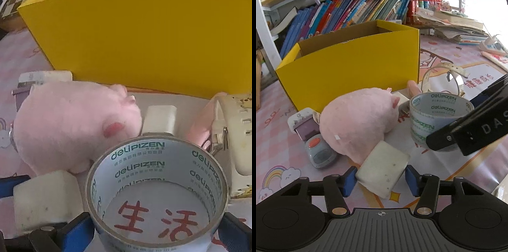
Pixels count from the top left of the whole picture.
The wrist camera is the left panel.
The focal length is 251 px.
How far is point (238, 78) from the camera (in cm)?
19.7
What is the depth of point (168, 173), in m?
0.181
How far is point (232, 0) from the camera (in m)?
0.137
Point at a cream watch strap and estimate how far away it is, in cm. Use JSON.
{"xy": [248, 142], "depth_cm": 11.3}
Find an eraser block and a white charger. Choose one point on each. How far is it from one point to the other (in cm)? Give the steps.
Eraser block: at (46, 199), depth: about 17.8 cm
White charger: at (159, 119), depth: about 20.5 cm
Difference across the image: about 10.8 cm
Depth difference = 20.5 - 17.8 = 2.7 cm
Distance = sqrt(difference across the image^2 + depth difference^2) = sqrt(10.8^2 + 2.7^2) = 11.1 cm
